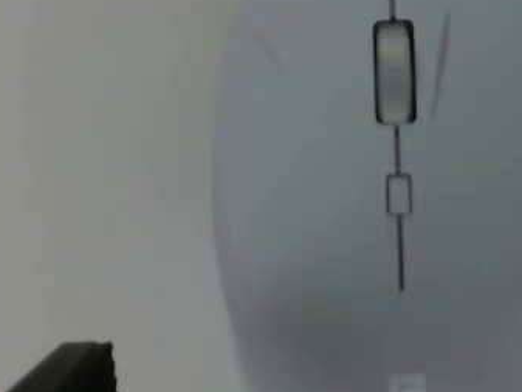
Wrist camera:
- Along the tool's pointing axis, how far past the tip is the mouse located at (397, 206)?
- Approx. 0.8 in.
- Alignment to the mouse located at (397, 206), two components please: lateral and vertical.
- 0.1 in to the right / 0.4 in up.
